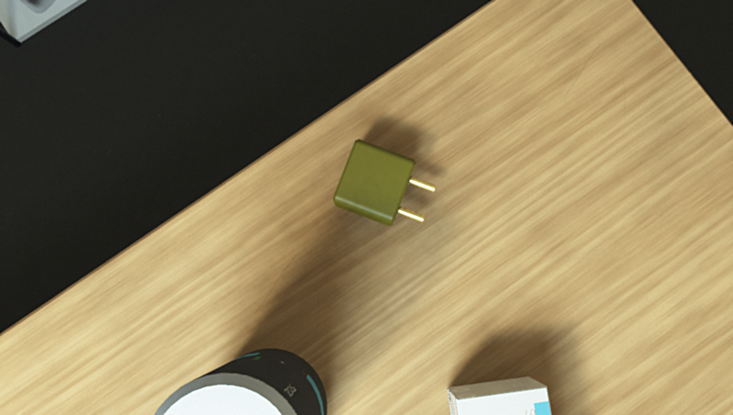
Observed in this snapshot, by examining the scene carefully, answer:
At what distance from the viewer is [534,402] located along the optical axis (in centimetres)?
32.4

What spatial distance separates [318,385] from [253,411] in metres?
0.100

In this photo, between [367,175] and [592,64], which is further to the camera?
[592,64]

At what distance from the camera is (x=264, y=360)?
301mm

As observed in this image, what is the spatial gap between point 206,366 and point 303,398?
0.353 ft

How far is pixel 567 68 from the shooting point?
38.9 cm

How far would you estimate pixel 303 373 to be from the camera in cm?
32.5

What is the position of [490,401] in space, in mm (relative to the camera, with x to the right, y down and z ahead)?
(64, 100, 324)

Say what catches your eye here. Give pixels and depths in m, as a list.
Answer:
- charger (377, 183): 0.354 m

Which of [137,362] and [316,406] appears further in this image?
[137,362]

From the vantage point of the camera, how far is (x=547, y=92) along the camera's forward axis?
0.387 meters

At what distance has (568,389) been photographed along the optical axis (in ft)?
1.191

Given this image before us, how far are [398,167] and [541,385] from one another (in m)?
0.140

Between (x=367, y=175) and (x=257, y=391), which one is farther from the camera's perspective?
(x=367, y=175)

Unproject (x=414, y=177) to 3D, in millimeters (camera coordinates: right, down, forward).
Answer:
(28, -17, 366)

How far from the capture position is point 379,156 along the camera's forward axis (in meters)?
0.356

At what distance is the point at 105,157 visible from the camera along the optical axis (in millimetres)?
1268

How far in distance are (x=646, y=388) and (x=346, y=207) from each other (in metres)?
0.203
